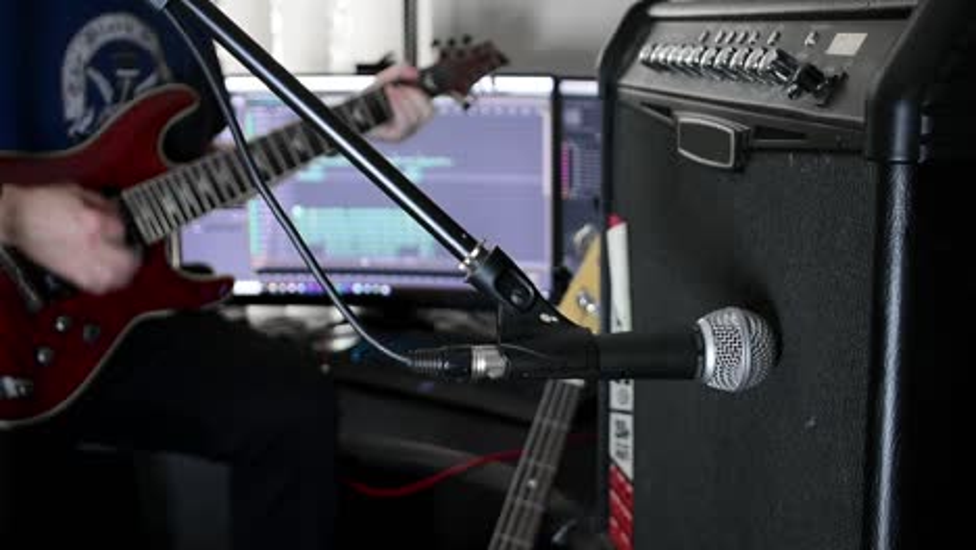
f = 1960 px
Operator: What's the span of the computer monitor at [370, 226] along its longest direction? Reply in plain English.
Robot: Around 0.50 m, longest side.
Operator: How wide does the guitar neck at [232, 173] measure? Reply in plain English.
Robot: My estimate is 0.06 m.
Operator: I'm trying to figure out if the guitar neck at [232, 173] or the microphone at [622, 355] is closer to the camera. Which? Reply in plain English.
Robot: The microphone is closer to the camera.
